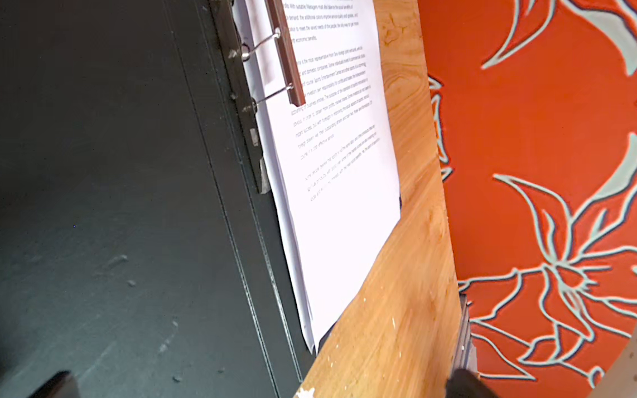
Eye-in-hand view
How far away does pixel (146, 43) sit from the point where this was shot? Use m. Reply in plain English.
Its depth is about 0.131 m.
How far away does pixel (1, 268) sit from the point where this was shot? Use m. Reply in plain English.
Its depth is about 0.089 m.
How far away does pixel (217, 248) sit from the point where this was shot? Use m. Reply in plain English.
Its depth is about 0.164 m.
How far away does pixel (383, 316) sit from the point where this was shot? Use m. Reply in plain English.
Its depth is about 0.354 m.
